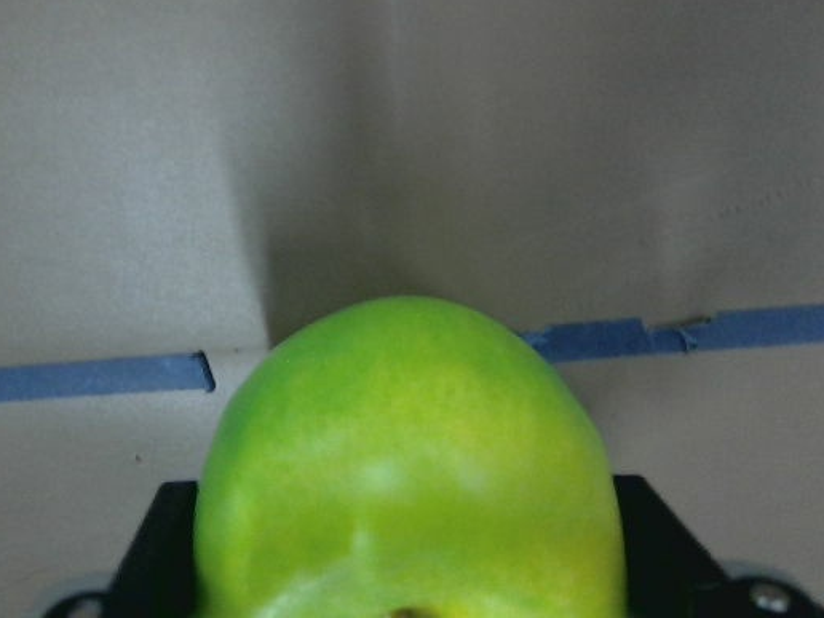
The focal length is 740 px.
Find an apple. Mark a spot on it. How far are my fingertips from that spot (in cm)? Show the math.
Where the fingertips would meet: at (398, 502), depth ≈ 16.0 cm
Apple: at (406, 467), depth ≈ 11.9 cm
Ahead = object depth - fingertip depth = 11.9 - 16.0 = -4.1 cm
Right of the fingertips ≈ -0.2 cm
Down from the fingertips ≈ -2.0 cm
Total distance = sqrt(ahead^2 + right^2 + down^2) = sqrt((-4.1)^2 + (-0.2)^2 + (-2.0)^2) = 4.6 cm
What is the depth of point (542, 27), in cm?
14.5
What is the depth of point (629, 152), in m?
0.15
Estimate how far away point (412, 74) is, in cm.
15.0
